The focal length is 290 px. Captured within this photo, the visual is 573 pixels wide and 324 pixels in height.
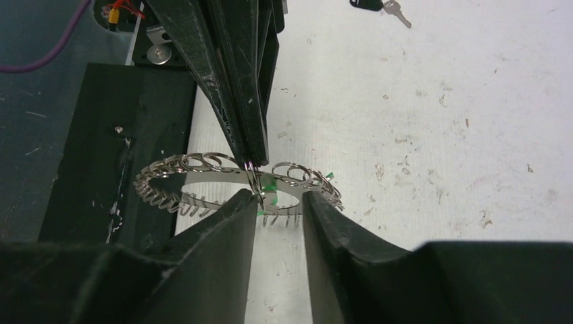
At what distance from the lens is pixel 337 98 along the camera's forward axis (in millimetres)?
371

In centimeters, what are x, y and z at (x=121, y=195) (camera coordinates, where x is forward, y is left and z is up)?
(31.8, 17.8, -3.7)

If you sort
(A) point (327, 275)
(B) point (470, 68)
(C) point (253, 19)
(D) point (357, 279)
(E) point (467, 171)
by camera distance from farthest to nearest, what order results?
1. (B) point (470, 68)
2. (E) point (467, 171)
3. (C) point (253, 19)
4. (A) point (327, 275)
5. (D) point (357, 279)

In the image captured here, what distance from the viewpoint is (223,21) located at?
0.114 meters

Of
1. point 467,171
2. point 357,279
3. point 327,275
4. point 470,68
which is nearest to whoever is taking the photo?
point 357,279

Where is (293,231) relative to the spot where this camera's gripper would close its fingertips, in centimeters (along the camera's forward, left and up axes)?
(16.9, -1.3, -5.8)

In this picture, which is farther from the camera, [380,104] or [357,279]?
[380,104]

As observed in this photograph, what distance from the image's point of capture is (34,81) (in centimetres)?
35.1

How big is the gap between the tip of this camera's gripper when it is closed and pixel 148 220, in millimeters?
221

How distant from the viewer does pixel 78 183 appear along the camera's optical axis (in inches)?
12.52

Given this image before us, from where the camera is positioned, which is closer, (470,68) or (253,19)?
(253,19)

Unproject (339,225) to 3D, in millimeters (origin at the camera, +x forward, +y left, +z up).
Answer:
(96, -18, -21)

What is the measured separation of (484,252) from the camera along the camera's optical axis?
0.110ft

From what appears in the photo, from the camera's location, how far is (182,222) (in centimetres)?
31.5

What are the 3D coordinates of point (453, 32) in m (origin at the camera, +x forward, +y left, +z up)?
(0.415, -0.241, 0.184)

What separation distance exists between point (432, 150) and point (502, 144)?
9.5 centimetres

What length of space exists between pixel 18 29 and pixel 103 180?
0.239m

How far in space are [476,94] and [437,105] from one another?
0.201 ft

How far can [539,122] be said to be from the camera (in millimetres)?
380

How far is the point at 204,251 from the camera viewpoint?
0.074 m

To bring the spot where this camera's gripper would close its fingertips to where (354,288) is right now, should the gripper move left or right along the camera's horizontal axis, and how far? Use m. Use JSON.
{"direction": "right", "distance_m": 0.017}

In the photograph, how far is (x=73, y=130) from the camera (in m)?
0.335

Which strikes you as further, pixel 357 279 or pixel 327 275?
pixel 327 275

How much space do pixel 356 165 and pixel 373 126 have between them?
56mm

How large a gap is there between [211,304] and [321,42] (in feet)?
1.260

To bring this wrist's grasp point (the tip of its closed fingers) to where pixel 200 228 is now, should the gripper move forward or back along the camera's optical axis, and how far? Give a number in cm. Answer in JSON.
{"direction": "back", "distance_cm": 5.5}

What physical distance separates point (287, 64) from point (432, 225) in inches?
10.34
